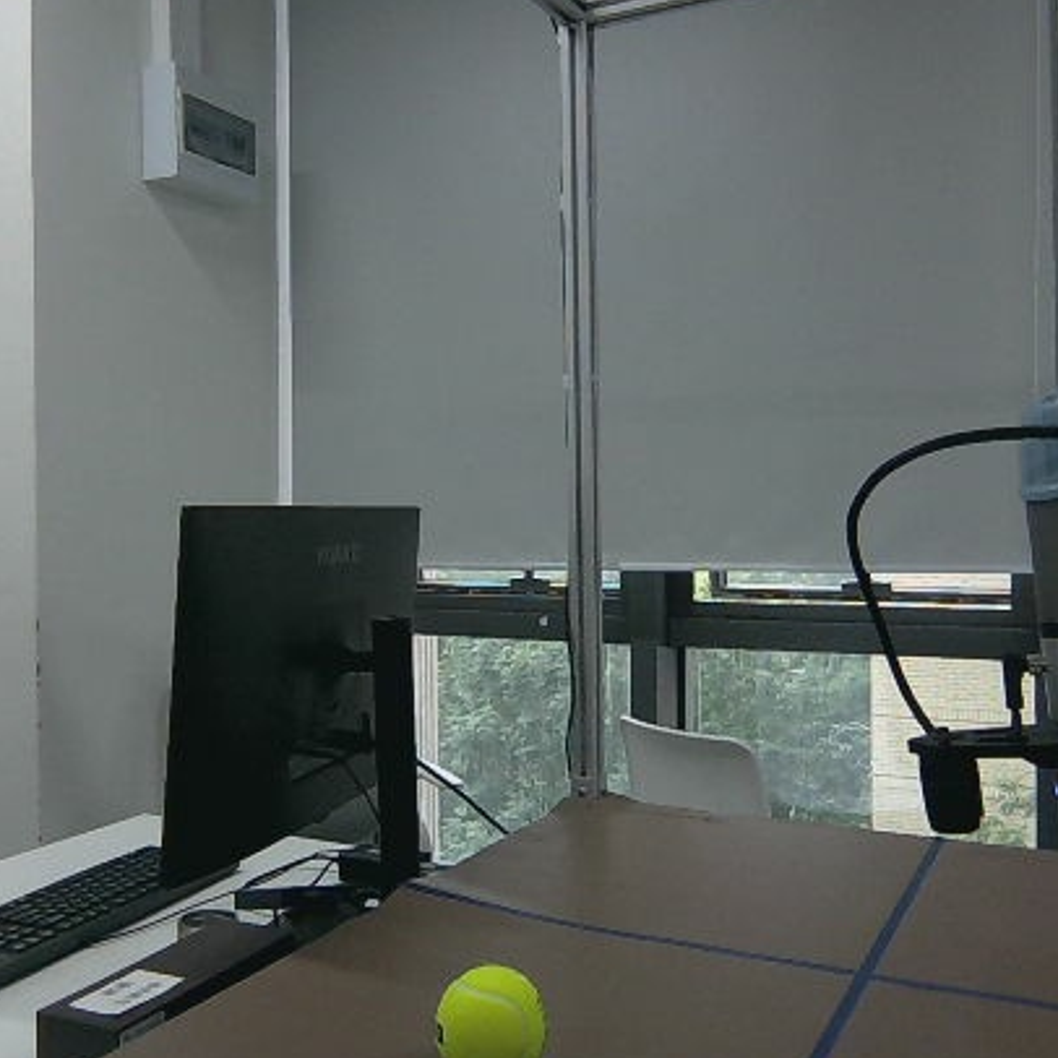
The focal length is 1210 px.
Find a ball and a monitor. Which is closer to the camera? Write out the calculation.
Ball: pixel (493, 1030), depth: about 69.7 cm
Monitor: pixel (290, 720), depth: about 113.1 cm
Depths: 69.7 < 113.1
Closer: ball
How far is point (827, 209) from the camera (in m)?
2.362
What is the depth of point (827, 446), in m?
2.375
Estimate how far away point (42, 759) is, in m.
2.213
